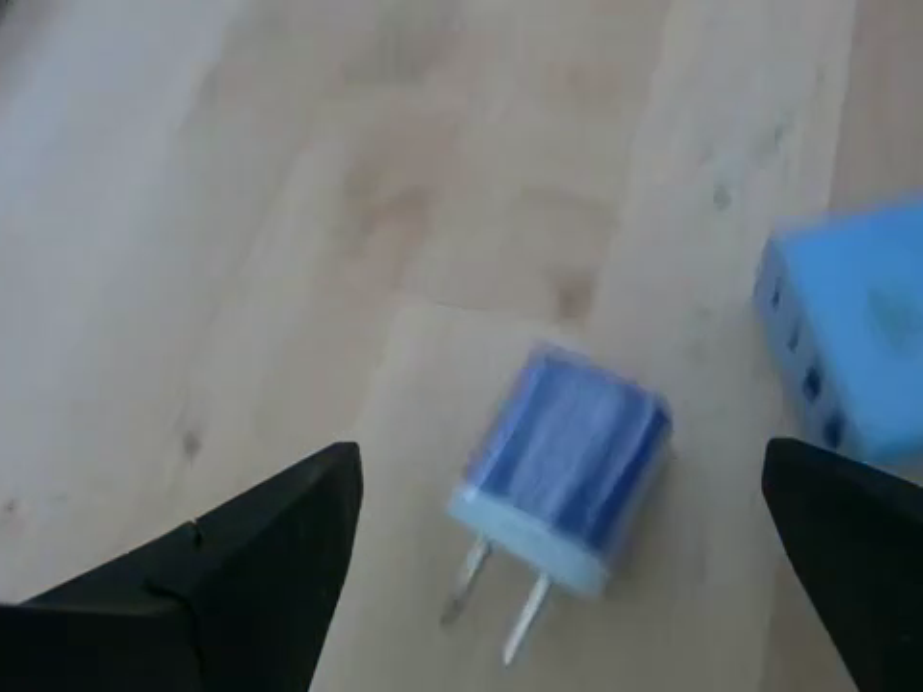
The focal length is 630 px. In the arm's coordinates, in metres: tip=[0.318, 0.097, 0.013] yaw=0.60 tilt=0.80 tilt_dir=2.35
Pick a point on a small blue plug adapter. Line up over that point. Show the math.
Small blue plug adapter: pixel (560, 462)
Going straight down, the gripper lands at: (560, 461)
Offset right in the picture: about 0.001 m
Offset up in the picture: about -0.002 m
Picture right, in the arm's axes = (cos(yaw), sin(yaw)) = (cos(0.60), sin(0.60)) = (0.825, 0.565)
Picture up, in the arm's axes = (-sin(yaw), cos(yaw)) = (-0.565, 0.825)
Move = offset right * picture right + offset up * picture up = 0.001 * (0.825, 0.565) + (-0.002) * (-0.565, 0.825) = (0.002, -0.001) m
Goal = tip + move = (0.318, 0.097) + (0.002, -0.001) = (0.320, 0.096) m
Length of the move = sqrt(0.002^2 + (-0.001)^2) = 0.002 m
Lined up to begin with (within 0.02 m)? 0.002 < 0.02, so yes
